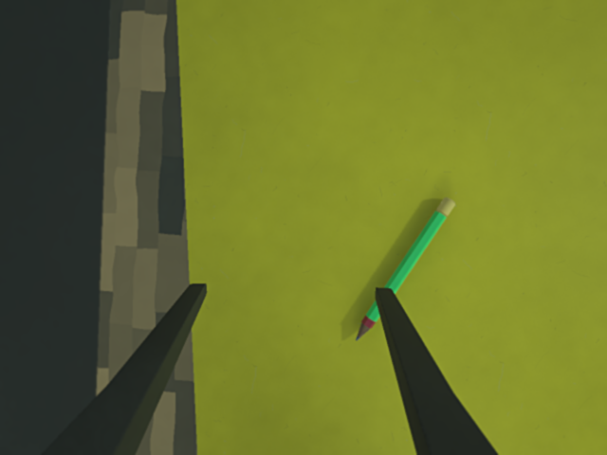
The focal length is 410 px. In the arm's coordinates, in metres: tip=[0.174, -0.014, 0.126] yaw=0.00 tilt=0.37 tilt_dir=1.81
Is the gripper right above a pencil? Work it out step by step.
Pencil: at (409, 260)
Going straight down, the gripper lands at: (315, 261)
Offset right in the picture: about 0.060 m
Offset up in the picture: about 0.004 m
Picture right, in the arm's axes = (cos(yaw), sin(yaw)) = (cos(0.00), sin(0.00)) = (1.000, 0.000)
Picture up, in the arm's axes = (-sin(yaw), cos(yaw)) = (0.000, 1.000)
Move = offset right * picture right + offset up * picture up = 0.060 * (1.000, 0.000) + 0.004 * (0.000, 1.000) = (0.060, 0.004) m
Goal = tip + move = (0.174, -0.014) + (0.060, 0.004) = (0.234, -0.010) m
Length of the move = sqrt(0.060^2 + 0.004^2) = 0.060 m
Lined up (within 0.02 m)? 0.060 >= 0.02, so no
